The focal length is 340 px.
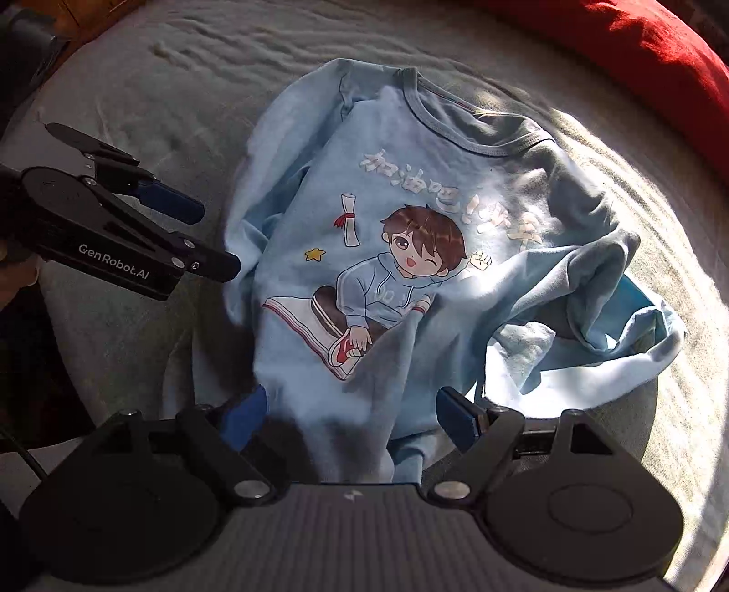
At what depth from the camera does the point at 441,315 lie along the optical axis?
0.178 metres

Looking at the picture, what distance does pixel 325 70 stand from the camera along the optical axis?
263 millimetres

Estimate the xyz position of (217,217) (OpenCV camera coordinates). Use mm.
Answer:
(-123, -86, 282)

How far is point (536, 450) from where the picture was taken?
77 mm

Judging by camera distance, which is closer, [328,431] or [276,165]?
[328,431]

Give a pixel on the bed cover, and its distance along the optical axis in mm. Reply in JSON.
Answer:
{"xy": [136, 100], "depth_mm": 351}

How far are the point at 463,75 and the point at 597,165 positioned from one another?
0.191m

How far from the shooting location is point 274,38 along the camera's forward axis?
0.364 meters

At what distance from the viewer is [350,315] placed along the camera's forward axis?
0.210 m

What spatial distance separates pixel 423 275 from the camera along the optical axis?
23.4cm

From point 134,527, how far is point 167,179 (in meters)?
0.354

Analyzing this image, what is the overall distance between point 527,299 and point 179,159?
35.9cm

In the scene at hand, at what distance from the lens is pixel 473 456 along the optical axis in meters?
0.068

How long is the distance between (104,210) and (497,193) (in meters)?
0.288

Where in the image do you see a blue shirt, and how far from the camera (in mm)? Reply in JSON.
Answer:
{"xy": [387, 283], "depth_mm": 226}

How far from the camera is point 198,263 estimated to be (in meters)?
0.154

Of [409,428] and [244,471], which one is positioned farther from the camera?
[409,428]

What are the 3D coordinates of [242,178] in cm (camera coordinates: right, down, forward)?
(-7.6, -9.2, 21.0)

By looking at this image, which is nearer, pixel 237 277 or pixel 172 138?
pixel 237 277
